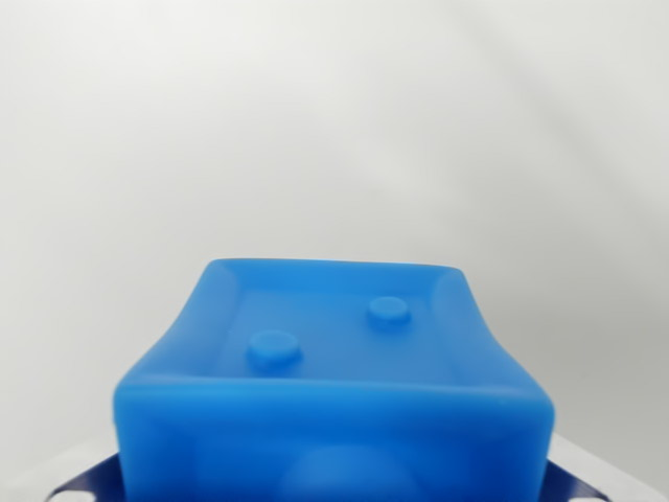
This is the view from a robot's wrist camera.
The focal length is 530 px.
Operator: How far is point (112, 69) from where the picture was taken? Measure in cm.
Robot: 23.2 cm
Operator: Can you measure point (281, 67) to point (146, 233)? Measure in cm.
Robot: 10.0 cm
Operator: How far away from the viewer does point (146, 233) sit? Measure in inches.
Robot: 10.0 in
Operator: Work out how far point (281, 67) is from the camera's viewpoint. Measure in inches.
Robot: 9.1 in
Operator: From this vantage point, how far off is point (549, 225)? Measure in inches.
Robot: 9.9 in
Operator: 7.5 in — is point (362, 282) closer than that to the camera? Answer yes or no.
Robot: Yes
